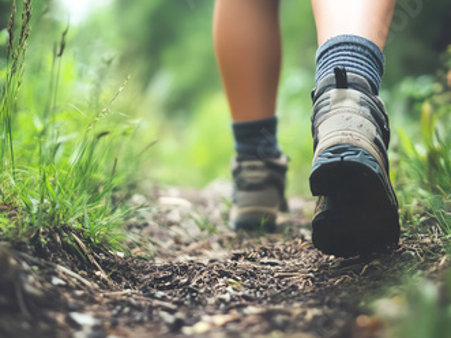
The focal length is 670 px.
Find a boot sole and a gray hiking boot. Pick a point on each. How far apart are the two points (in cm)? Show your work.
Boot sole: at (353, 203), depth: about 78.3 cm
Gray hiking boot: at (352, 169), depth: about 75.3 cm
Gap across the image: about 4.0 cm
Depth gap = 78.3 - 75.3 = 3.0 cm
Distance = sqrt(gap across the image^2 + depth gap^2) = sqrt(4.0^2 + 3.0^2) = 5.0 cm
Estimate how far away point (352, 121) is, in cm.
79.5
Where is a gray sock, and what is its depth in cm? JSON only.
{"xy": [350, 59], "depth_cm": 83.2}
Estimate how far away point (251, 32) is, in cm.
111.1
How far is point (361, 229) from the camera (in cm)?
80.4
